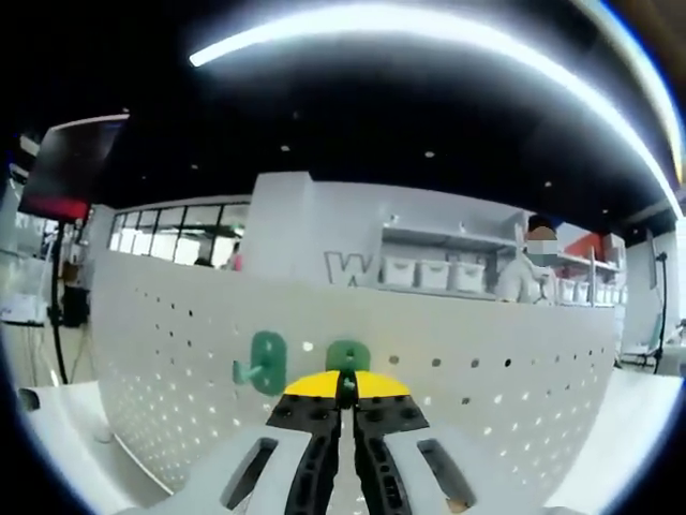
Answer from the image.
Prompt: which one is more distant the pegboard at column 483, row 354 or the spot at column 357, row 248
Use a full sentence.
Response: Comparing the spot at column 357, row 248 and the pegboard at column 483, row 354, the more distant object is the spot at column 357, row 248.

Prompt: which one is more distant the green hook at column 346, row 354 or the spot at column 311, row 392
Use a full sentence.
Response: Comparing the spot at column 311, row 392 and the green hook at column 346, row 354, the more distant object is the green hook at column 346, row 354.

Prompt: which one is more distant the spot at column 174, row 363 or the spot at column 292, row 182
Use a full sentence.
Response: Comparing the spot at column 292, row 182 and the spot at column 174, row 363, the more distant object is the spot at column 292, row 182.

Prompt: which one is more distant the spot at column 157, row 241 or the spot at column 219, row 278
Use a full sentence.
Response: Comparing the spot at column 219, row 278 and the spot at column 157, row 241, the more distant object is the spot at column 157, row 241.

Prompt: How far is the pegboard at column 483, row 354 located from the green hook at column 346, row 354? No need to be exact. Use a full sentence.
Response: Measured in 3D, the distance from the pegboard at column 483, row 354 to the green hook at column 346, row 354 is 3 inches.

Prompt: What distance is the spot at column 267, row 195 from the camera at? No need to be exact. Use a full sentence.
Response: The range from the camera to the spot at column 267, row 195 is 108 inches.

